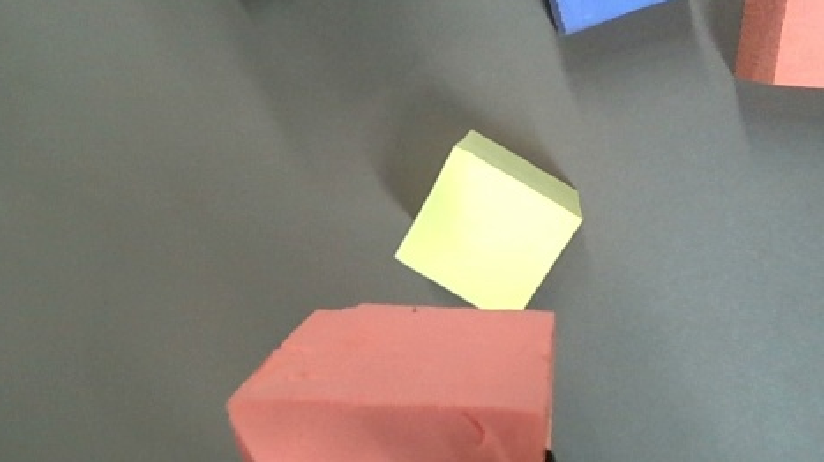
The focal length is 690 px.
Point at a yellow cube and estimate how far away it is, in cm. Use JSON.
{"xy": [487, 224], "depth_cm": 30.1}
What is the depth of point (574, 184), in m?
0.351
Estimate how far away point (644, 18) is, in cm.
32.4
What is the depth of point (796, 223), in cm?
34.1
